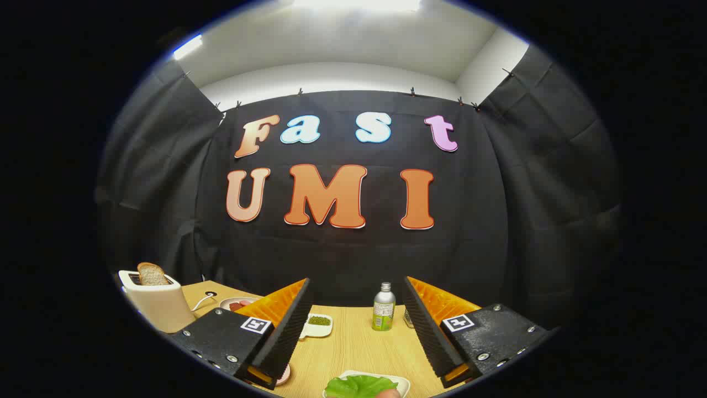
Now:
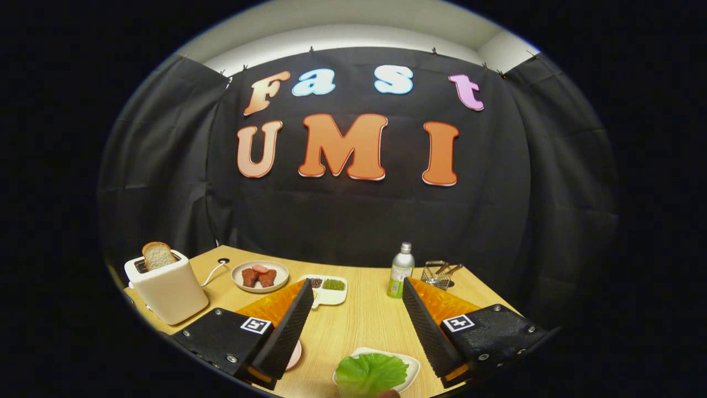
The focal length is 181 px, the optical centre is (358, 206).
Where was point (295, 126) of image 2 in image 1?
[282, 175]
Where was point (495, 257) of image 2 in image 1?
[479, 289]
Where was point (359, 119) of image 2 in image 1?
[341, 170]
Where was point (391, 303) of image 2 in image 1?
[376, 335]
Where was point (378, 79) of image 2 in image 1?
[359, 128]
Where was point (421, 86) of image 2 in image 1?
[398, 132]
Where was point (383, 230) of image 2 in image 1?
[365, 273]
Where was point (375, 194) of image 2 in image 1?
[356, 241]
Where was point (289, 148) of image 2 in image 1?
[276, 196]
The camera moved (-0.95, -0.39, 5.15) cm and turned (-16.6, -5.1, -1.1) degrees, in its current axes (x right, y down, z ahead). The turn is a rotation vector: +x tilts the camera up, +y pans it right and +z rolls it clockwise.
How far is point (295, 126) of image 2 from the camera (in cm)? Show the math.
In image 1: (282, 175)
Lens distortion: too large to triangulate
Depth by eye ≈ 77.6 cm
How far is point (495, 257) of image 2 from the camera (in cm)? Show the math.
In image 1: (479, 289)
Lens distortion: too large to triangulate
Depth by eye ≈ 69.6 cm
